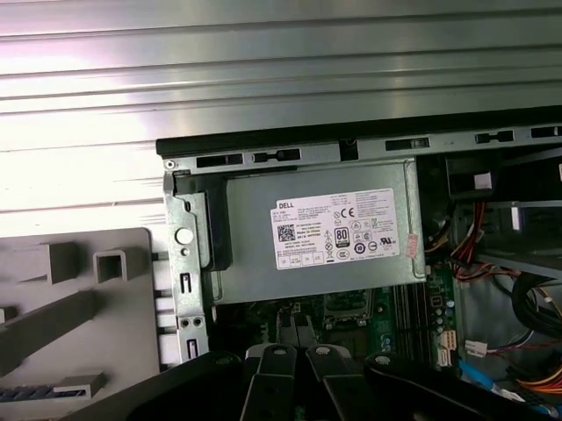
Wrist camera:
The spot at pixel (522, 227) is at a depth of 373 millimeters.
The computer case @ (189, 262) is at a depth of 198 millimeters.
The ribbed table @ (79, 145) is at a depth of 365 millimeters.
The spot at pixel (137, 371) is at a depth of 363 millimeters.
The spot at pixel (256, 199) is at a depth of 214 millimeters.
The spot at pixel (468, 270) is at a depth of 349 millimeters.
